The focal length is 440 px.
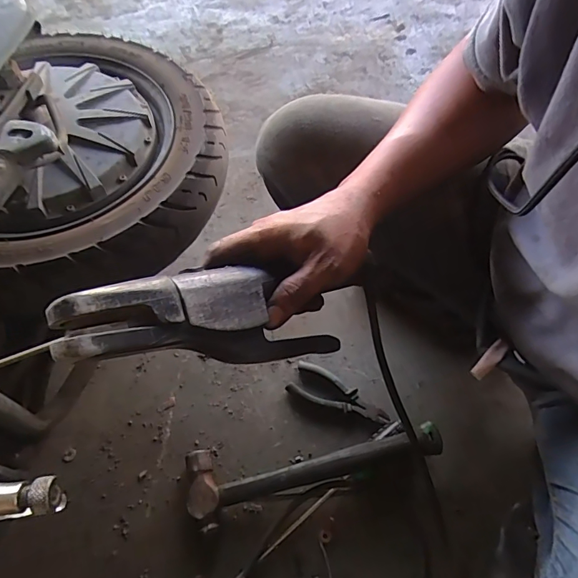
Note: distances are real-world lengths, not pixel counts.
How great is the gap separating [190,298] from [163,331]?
1.03 inches

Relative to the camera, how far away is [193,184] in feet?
1.690

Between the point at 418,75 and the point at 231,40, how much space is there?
50.2 centimetres

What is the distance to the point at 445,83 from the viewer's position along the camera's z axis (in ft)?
1.199

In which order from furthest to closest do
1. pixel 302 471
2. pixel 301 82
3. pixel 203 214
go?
pixel 301 82 → pixel 302 471 → pixel 203 214

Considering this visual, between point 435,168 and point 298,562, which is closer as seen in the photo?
point 435,168

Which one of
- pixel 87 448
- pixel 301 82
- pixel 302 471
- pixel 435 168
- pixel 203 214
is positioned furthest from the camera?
pixel 301 82

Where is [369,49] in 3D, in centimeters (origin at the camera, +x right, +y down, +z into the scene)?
(20.6, -61.6, 112.6)

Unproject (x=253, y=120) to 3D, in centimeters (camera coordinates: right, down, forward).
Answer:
(-8.2, -39.3, 102.3)

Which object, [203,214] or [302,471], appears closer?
[203,214]

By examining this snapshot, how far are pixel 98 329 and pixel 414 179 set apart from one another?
266 mm

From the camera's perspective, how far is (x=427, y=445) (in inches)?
22.89

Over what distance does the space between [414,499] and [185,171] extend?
52.1 centimetres

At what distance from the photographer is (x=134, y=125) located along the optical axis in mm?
550

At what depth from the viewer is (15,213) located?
0.477m

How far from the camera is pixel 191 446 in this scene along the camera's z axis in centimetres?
64.9

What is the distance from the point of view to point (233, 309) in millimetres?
284

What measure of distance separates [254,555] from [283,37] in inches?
46.48

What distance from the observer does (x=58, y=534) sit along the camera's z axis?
1.907 ft

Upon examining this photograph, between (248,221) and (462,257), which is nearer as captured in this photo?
(462,257)

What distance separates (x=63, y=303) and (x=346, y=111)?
32.8cm

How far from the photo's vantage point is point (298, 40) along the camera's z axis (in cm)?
115.7

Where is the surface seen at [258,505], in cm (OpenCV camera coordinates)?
(-4.3, 29.9, 60.2)
